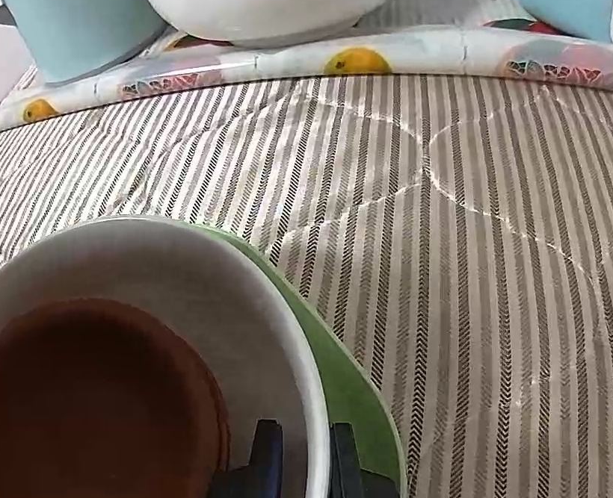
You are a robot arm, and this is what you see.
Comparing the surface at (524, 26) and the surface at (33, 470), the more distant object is the surface at (524, 26).
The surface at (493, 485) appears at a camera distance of 130 millimetres.
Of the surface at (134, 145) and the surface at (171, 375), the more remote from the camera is the surface at (134, 145).
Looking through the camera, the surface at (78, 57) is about 329 millimetres away.
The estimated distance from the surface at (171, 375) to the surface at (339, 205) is 123 millimetres.
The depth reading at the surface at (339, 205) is 210 millimetres.
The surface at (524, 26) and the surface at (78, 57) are 349 millimetres apart.
